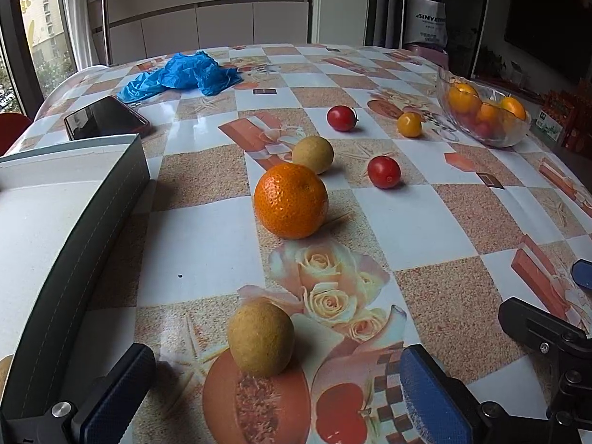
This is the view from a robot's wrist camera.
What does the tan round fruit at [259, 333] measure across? Roughly 2.3 centimeters
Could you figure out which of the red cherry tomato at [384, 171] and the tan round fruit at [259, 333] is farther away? The red cherry tomato
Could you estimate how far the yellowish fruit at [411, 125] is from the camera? Roughly 22.3 centimeters
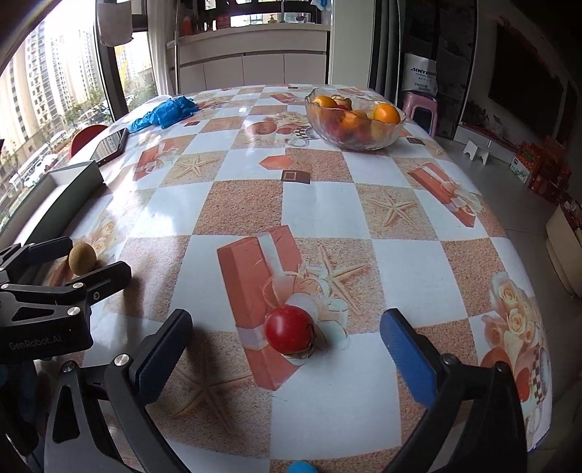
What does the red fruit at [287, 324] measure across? Roughly 2.2 centimeters
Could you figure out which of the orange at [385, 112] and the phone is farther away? The phone
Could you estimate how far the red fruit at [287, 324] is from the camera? Roughly 9.3 centimeters
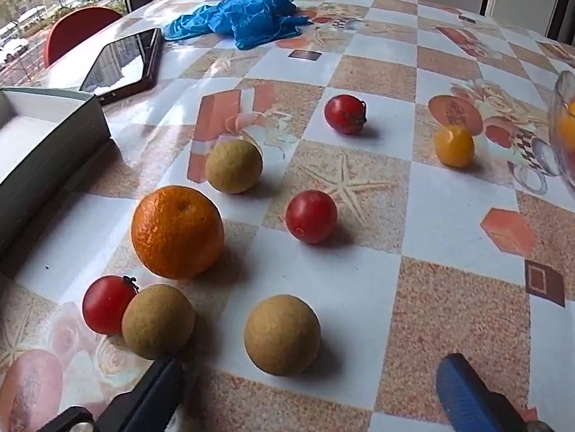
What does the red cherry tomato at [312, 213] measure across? Roughly 2.1 centimeters
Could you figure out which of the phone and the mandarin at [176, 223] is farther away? The phone
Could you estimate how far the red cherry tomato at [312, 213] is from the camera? Roughly 13.4 centimeters
